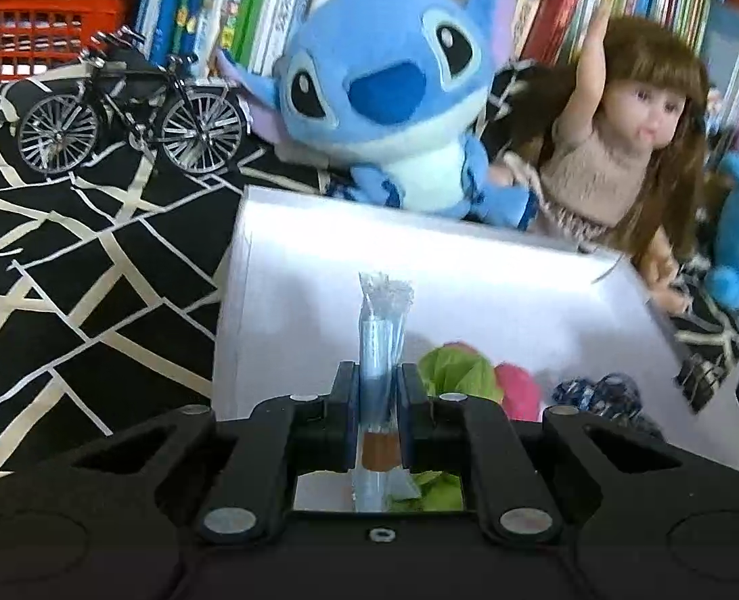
Input: What's the distance to the point at (565,336) from the camera position?
Output: 324 mm
Input: With the point at (650,498) as zero, what's the depth of the point at (463,150)?
Output: 284 mm
Input: Give a pixel on the white box, and its distance along the optical axis in millimeters. Write n/a for anything that's not in the picture.
Output: (358,245), 321 mm
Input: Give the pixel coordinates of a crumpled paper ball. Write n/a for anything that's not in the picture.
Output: n/a
Input: Is a model bicycle in the frame?
Output: Yep
